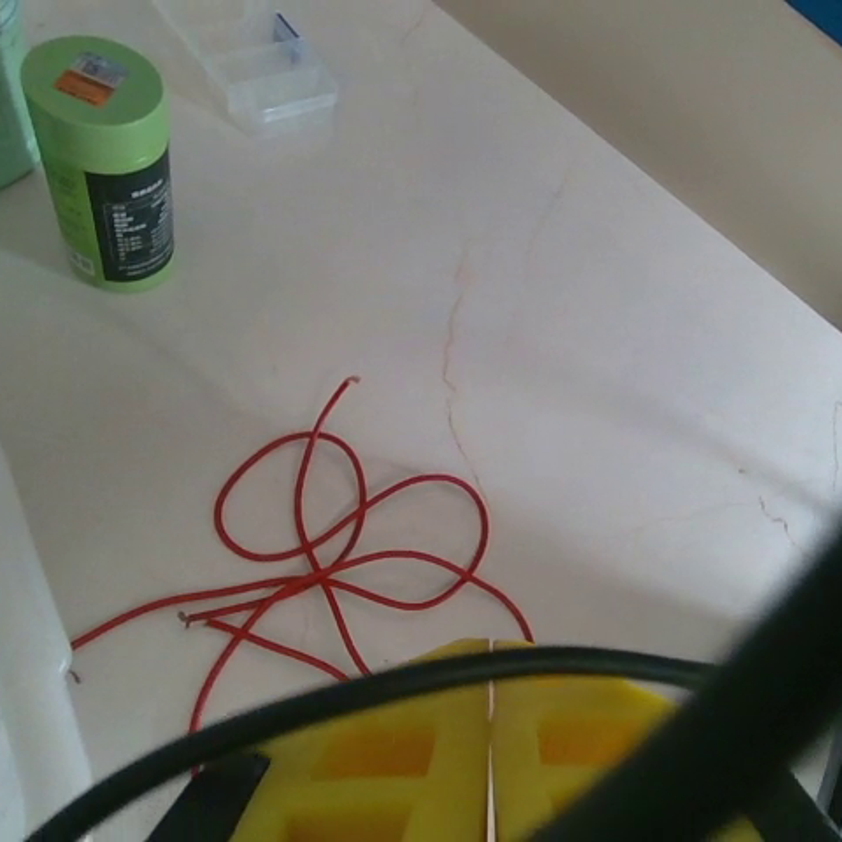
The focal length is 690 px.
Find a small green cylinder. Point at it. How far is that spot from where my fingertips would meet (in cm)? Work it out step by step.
Where the fingertips would meet: pixel (491, 676), depth ≈ 9.4 cm
Small green cylinder: pixel (95, 92), depth ≈ 26.0 cm
Forward = object depth - fingertip depth = 26.0 - 9.4 = 16.6 cm
Right of the fingertips ≈ -14.8 cm
Down from the fingertips ≈ -16.0 cm
Total distance = √(forward² + right² + down²) = √(16.6² + (-14.8)² + (-16.0)²) = 27.4 cm
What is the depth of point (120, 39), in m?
0.413
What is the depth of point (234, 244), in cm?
37.5
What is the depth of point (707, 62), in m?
0.518
